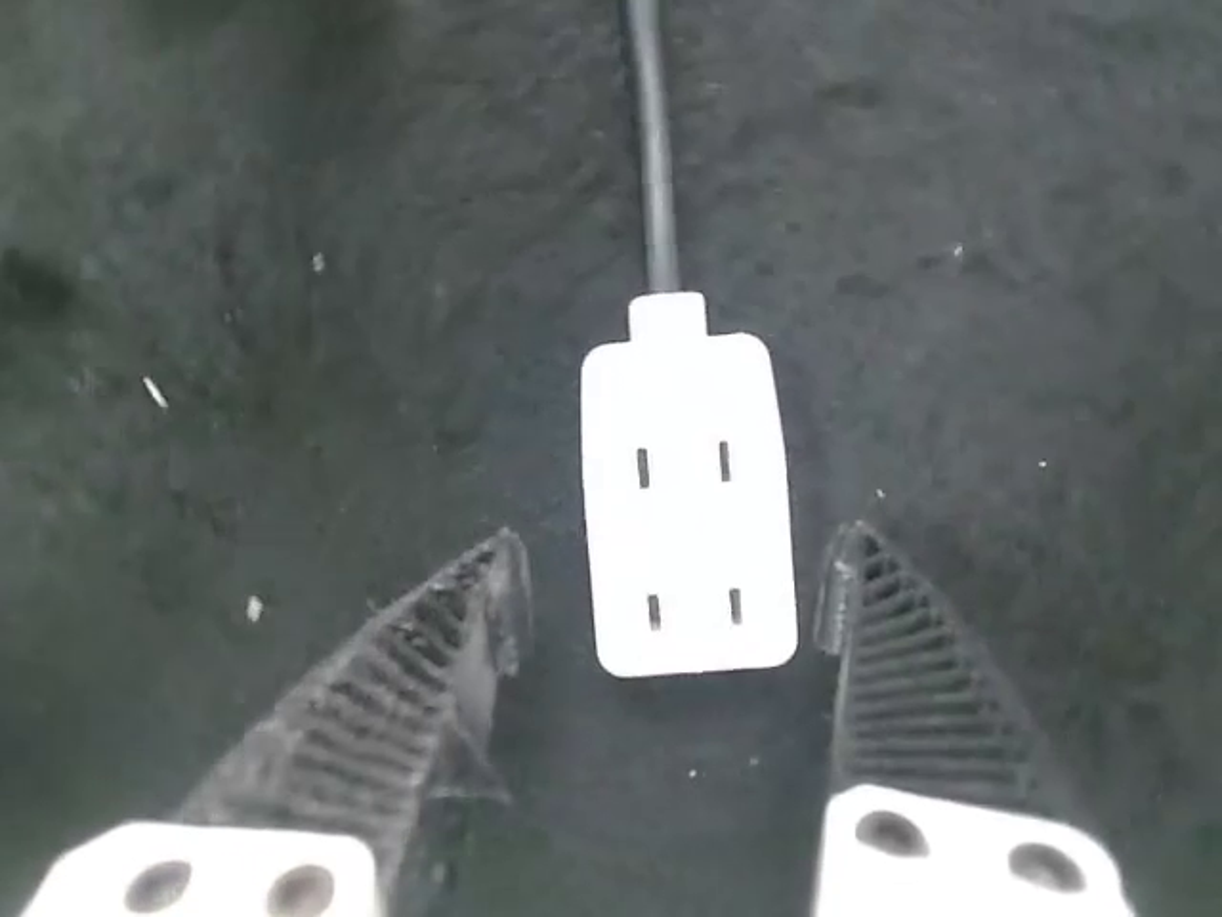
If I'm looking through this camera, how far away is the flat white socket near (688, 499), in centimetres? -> 12.8 centimetres or so.
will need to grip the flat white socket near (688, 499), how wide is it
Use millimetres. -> My estimate is 30 millimetres.
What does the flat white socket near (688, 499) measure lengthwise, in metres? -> Approximately 0.056 metres.
